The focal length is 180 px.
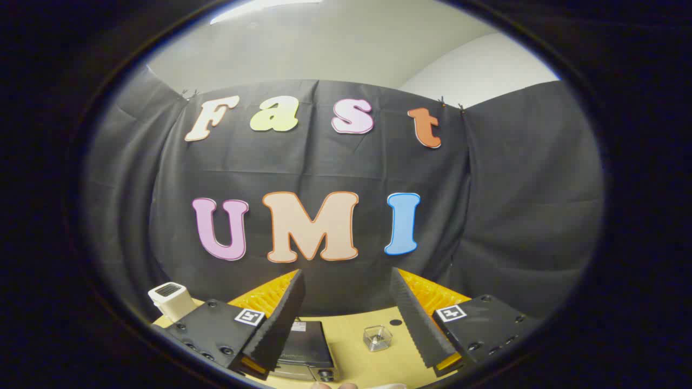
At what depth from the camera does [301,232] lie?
0.634 metres

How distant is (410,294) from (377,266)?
65.4 centimetres

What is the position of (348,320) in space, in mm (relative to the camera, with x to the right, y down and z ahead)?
(-9, 593, 603)

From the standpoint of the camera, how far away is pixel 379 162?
0.726 metres

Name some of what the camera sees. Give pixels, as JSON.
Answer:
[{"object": "knob", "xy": [326, 373]}, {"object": "pale wooden table", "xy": [351, 350]}, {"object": "grille", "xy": [170, 289]}, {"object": "small clear container", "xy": [377, 337]}, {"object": "dark box-like appliance", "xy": [305, 348]}]

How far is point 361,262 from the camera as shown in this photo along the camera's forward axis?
0.681 m

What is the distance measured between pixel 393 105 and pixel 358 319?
3.908ft

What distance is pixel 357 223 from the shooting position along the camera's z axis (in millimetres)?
684

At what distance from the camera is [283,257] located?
61.1cm

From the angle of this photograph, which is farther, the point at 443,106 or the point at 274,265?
the point at 443,106

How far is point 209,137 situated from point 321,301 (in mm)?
984

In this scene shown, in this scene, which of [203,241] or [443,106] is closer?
[203,241]

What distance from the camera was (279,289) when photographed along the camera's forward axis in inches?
3.88

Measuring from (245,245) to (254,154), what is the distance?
412mm

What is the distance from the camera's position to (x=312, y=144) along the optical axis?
0.670m

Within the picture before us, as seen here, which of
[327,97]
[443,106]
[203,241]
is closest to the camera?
[203,241]

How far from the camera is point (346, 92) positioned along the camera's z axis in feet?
2.371

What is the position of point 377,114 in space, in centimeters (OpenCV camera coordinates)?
(12.7, -47.4, 74.4)
